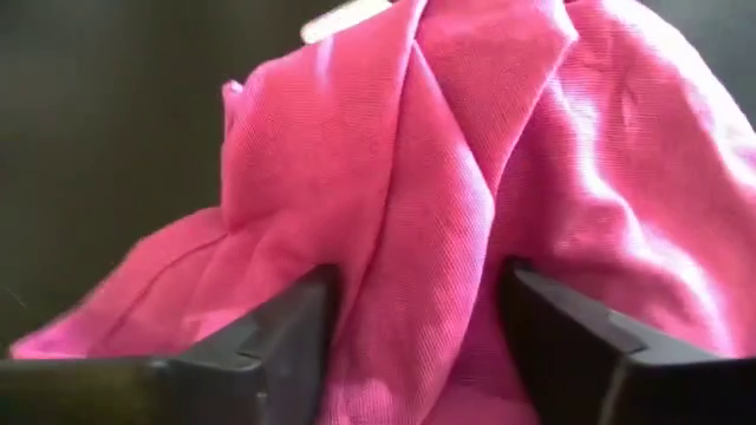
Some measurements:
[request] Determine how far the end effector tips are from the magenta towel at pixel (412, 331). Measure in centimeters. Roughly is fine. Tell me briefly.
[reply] Around 2 centimetres to the magenta towel at pixel (412, 331).
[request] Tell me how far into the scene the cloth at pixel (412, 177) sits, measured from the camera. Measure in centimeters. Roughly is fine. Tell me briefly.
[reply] The cloth at pixel (412, 177) sits about 9 centimetres away.
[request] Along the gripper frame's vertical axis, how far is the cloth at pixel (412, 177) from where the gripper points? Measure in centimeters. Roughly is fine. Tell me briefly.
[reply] 3 centimetres up in the tool frame.
